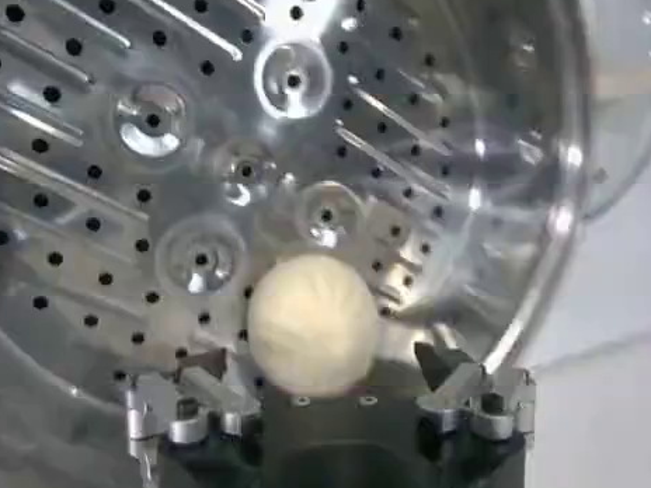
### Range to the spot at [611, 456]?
Close to 411 mm.

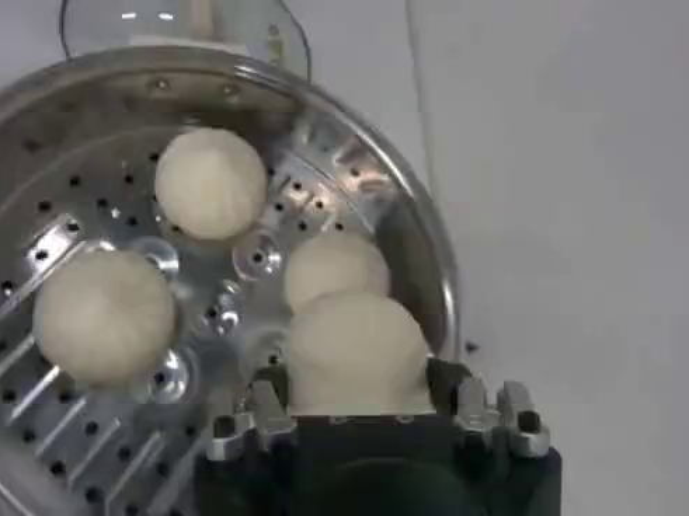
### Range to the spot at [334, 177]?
Close to 346 mm.

